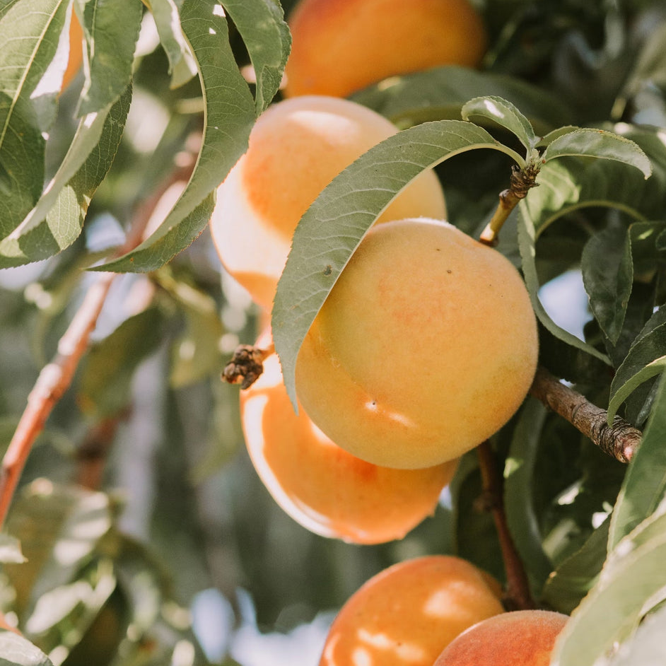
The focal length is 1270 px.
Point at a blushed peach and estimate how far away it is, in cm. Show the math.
Position in the image: (330, 473)
Edge pixels: (241, 415), (413, 526)
Size in the image = √((413 - 241)² + (526 - 415)²) = 205 px
True size ≈ 6.5 cm
Depth = focal length · true size / size in the image = 1270 · 6.5 / 205 = 40.3 cm
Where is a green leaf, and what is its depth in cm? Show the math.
Position in the image: (354, 220)
Edge pixels: (274, 340), (444, 120)
Size in the image = √((444 - 274)² + (340 - 120)²) = 278 px
True size ≈ 7.2 cm
Depth = focal length · true size / size in the image = 1270 · 7.2 / 278 = 32.9 cm
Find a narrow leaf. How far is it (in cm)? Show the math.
Position in the image: (213, 136)
Edge pixels: (163, 264), (218, 6)
Size in the image = √((218 - 163)² + (264 - 6)²) = 264 px
True size ≈ 6.9 cm
Depth = focal length · true size / size in the image = 1270 · 6.9 / 264 = 33.2 cm
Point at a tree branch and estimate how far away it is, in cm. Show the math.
Position in the image: (586, 416)
Edge pixels: (534, 379), (635, 452)
Size in the image = √((635 - 534)² + (452 - 379)²) = 125 px
True size ≈ 3.3 cm
Depth = focal length · true size / size in the image = 1270 · 3.3 / 125 = 33.5 cm
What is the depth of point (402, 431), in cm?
33.8
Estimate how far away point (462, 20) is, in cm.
51.8
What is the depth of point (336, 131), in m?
0.383
